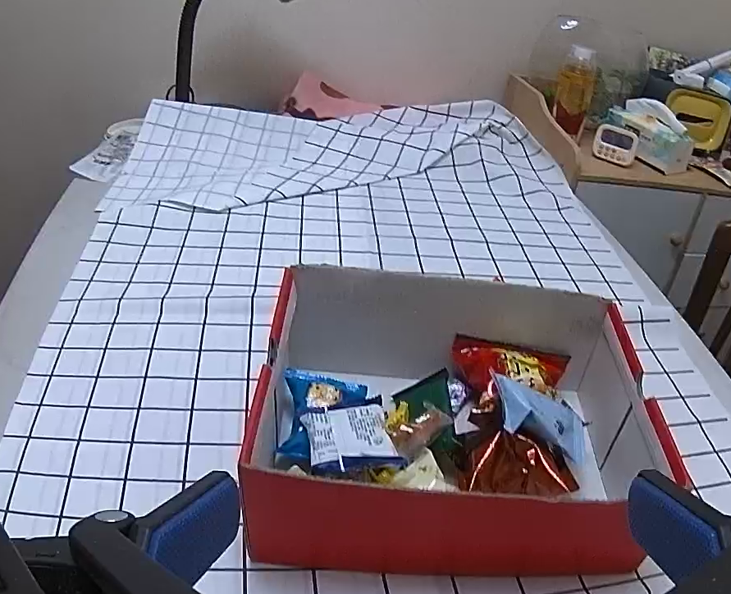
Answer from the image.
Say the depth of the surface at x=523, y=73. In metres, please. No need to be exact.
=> 1.20 m
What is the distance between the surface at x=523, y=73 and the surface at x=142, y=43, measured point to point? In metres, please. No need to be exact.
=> 0.77 m
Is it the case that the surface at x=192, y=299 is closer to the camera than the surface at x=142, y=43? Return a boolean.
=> true
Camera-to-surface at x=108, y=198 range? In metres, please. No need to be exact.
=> 0.80 m
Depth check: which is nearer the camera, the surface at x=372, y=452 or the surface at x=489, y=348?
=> the surface at x=372, y=452
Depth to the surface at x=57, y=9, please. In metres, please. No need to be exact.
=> 0.97 m
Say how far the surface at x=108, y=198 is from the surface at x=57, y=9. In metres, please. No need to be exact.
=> 0.51 m
